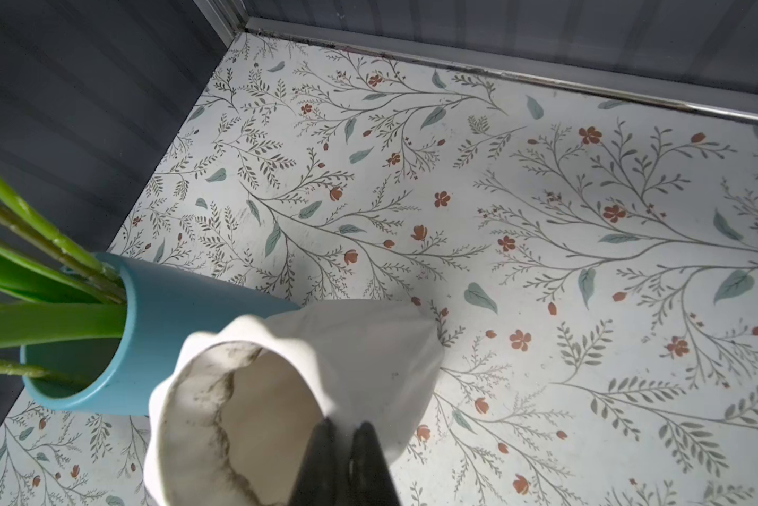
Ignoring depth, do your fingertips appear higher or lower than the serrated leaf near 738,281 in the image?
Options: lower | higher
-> lower
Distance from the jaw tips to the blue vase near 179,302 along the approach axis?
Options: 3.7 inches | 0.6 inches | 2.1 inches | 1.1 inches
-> 3.7 inches
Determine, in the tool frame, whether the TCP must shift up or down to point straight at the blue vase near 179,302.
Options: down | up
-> down
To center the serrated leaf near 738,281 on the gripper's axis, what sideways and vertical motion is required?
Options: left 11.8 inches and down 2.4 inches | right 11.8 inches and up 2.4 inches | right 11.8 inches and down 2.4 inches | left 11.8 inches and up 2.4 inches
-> right 11.8 inches and down 2.4 inches
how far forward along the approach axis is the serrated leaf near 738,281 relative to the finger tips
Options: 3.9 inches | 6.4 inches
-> 6.4 inches
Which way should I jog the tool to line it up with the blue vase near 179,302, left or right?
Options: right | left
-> left
